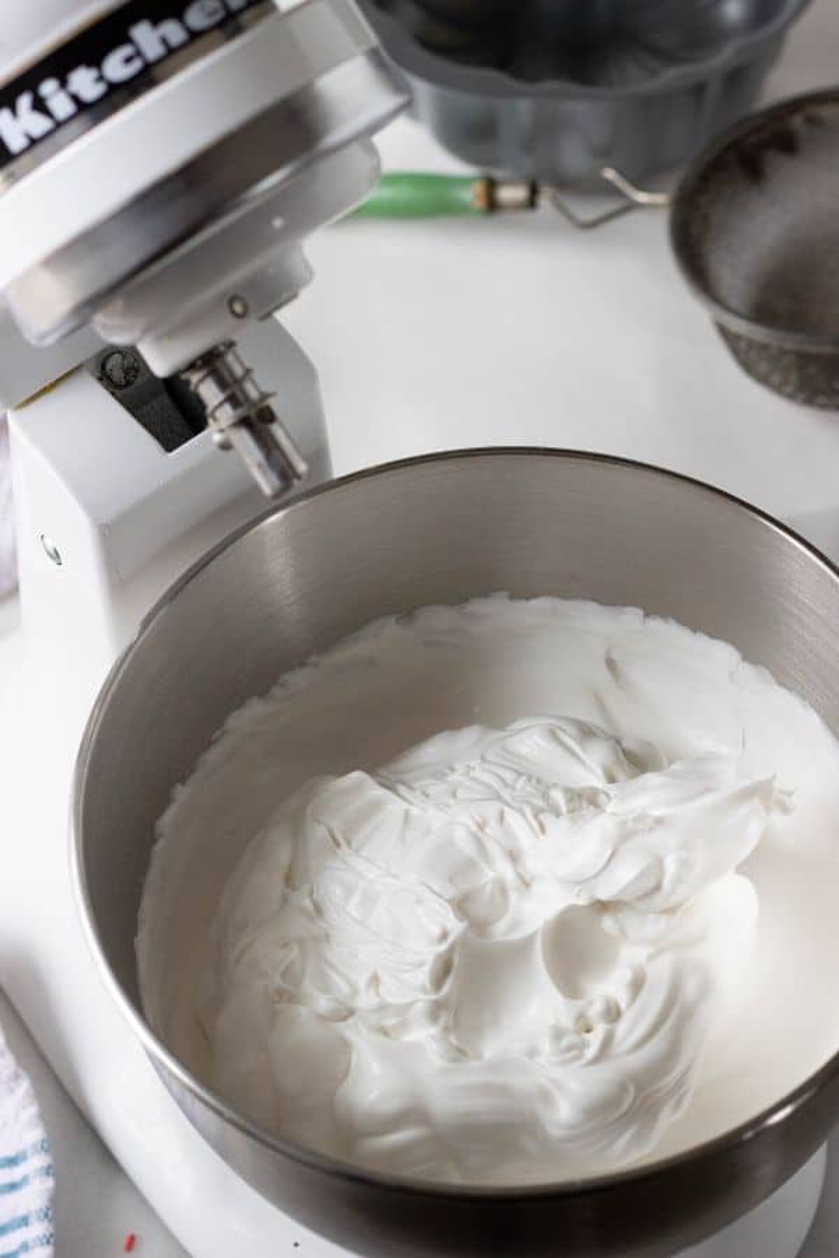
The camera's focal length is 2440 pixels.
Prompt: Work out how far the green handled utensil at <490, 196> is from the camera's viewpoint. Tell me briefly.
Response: It's 105 cm away.

